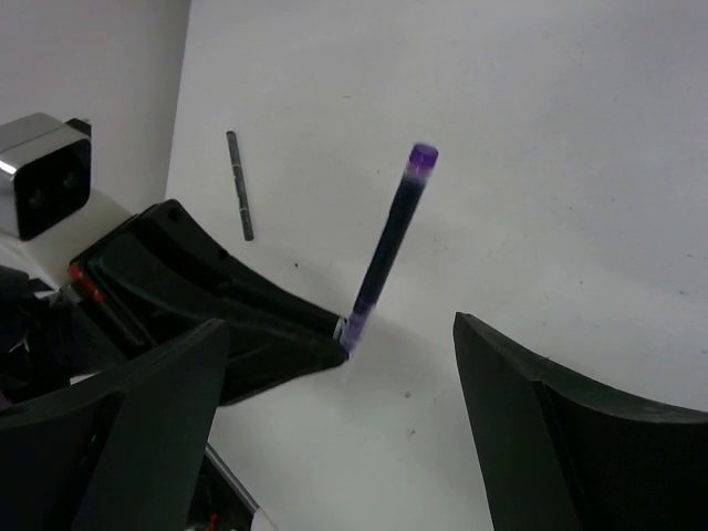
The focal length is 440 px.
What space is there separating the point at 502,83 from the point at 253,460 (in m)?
0.43

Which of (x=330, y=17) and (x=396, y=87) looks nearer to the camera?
(x=396, y=87)

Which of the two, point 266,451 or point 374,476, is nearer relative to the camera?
point 374,476

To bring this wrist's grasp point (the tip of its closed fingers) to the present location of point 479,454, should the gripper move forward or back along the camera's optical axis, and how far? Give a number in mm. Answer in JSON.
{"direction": "back", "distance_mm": 27}

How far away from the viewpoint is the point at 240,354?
0.723 ft

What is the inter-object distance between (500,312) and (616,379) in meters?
0.07

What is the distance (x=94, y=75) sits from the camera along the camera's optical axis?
632mm

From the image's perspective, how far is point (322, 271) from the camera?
0.39 meters

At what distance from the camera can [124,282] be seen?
19.3cm

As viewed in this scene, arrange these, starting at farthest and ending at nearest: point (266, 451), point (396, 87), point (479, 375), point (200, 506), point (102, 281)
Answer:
point (200, 506) > point (266, 451) > point (396, 87) > point (102, 281) > point (479, 375)

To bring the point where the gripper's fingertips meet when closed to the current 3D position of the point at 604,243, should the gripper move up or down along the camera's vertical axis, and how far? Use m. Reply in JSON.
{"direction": "up", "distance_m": 0.032}

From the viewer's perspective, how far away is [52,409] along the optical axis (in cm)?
7.3

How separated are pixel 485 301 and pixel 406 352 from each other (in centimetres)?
7.5

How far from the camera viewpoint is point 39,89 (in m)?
0.59

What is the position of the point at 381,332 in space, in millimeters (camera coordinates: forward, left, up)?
(341, -19, -49)

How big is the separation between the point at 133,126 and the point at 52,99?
0.11 m

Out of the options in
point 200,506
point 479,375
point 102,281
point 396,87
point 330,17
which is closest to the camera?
point 479,375

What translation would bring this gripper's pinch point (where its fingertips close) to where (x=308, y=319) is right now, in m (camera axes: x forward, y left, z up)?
(0.075, 0.019, -0.007)

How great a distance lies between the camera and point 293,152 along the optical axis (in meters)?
0.43

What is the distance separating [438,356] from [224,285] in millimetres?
155

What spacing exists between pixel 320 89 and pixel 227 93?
18.9cm

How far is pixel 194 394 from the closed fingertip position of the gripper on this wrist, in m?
0.05

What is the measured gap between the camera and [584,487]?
66 millimetres

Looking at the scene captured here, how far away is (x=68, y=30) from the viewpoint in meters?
0.60

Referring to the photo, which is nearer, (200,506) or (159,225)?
(159,225)

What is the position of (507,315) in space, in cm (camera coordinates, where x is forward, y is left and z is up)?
(26.6, -9.2, -2.9)

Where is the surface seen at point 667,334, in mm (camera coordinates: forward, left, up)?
(207, -149, -32)
